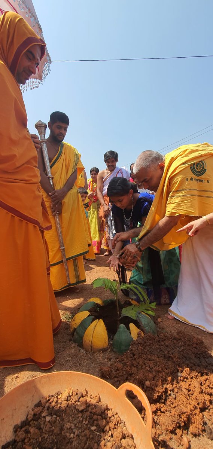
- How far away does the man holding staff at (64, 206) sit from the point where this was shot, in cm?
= 252.6
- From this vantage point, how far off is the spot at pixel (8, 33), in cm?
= 154.4
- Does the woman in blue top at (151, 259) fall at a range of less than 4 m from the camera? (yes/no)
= yes
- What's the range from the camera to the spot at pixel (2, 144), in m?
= 1.472
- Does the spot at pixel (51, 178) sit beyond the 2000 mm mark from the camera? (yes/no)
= yes
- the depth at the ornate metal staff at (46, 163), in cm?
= 243.0
